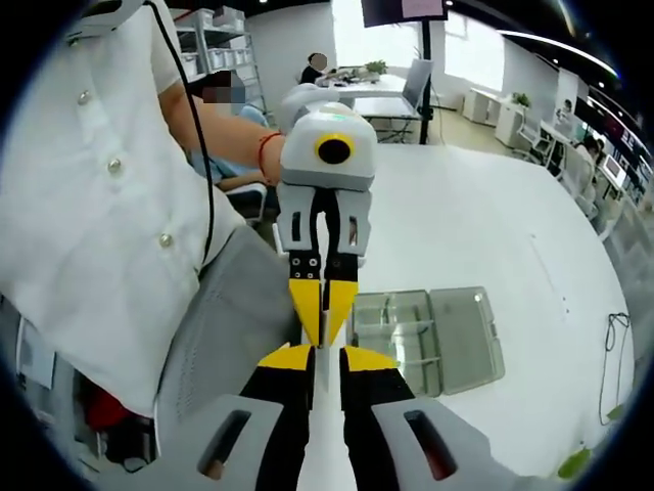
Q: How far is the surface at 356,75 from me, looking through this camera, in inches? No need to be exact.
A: 87 inches
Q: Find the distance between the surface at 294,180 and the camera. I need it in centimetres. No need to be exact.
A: 17 centimetres
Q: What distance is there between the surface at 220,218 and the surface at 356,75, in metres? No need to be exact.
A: 3.11 metres
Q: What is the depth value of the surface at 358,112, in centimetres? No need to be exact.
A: 73 centimetres
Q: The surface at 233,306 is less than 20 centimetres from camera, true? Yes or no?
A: no
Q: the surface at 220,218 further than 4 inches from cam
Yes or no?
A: yes
